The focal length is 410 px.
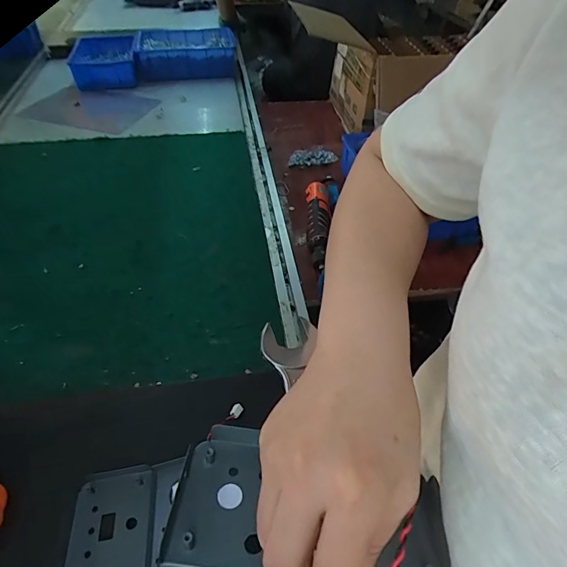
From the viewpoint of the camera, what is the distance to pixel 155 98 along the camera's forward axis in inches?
46.08

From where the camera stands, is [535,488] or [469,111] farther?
[469,111]

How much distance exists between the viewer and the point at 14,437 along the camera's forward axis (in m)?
0.466

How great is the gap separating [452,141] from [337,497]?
0.671 feet

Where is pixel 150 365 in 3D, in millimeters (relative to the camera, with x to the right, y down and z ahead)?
(-176, 108, 544)

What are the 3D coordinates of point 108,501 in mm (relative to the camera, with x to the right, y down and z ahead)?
(-177, 220, 416)

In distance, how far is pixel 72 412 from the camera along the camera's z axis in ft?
1.624

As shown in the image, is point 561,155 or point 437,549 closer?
point 561,155

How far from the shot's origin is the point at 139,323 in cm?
59.6

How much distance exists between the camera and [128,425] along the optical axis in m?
0.486

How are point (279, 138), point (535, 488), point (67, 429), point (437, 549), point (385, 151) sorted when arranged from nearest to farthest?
point (535, 488) → point (437, 549) → point (385, 151) → point (67, 429) → point (279, 138)

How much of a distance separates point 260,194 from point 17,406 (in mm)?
546

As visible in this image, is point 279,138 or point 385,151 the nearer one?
point 385,151

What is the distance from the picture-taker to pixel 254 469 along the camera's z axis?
0.268 m

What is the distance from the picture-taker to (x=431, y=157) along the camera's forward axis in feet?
0.870

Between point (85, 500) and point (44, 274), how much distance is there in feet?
1.263

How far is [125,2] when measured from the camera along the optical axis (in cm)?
197.3

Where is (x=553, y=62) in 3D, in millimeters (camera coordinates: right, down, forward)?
(112, -91, 170)

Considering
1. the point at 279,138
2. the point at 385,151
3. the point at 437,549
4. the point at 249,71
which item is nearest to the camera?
the point at 437,549

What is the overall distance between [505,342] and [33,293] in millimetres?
669

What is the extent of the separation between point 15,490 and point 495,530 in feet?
1.546

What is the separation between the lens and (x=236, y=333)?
585mm

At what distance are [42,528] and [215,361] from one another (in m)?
0.249
